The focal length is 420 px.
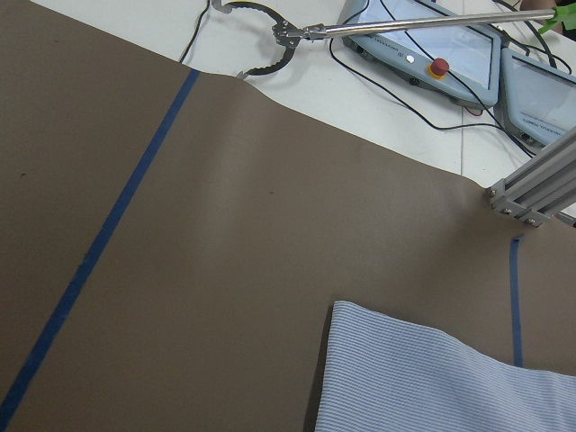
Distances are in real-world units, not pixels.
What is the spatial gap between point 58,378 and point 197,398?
0.312 ft

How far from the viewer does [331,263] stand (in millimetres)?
389

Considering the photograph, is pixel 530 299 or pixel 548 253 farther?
pixel 548 253

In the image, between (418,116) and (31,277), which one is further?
(418,116)

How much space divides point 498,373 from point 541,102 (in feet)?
1.968

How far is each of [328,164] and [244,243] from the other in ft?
0.442

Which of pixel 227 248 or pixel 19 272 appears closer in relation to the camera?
pixel 19 272

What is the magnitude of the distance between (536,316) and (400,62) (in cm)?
44.9

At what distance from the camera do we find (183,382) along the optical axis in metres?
0.305

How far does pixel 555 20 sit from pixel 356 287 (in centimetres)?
84.9

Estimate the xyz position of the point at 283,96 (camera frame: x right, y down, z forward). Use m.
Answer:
(-0.007, -0.180, 0.619)

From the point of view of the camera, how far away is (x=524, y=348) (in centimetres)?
40.9

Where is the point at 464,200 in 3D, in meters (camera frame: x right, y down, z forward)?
(0.201, -0.021, 0.478)

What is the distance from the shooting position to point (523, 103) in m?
0.751

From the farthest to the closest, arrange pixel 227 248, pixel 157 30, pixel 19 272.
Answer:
1. pixel 157 30
2. pixel 227 248
3. pixel 19 272

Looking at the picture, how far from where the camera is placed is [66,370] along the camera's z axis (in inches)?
11.29

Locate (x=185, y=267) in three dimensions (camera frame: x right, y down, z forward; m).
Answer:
(-0.085, 0.041, 0.346)

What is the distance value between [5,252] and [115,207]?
0.278 ft

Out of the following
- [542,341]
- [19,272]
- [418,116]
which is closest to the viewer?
[19,272]

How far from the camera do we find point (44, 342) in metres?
0.291

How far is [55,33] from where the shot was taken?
0.418 m

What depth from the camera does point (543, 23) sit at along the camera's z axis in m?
0.946

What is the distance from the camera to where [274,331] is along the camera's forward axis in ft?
1.126
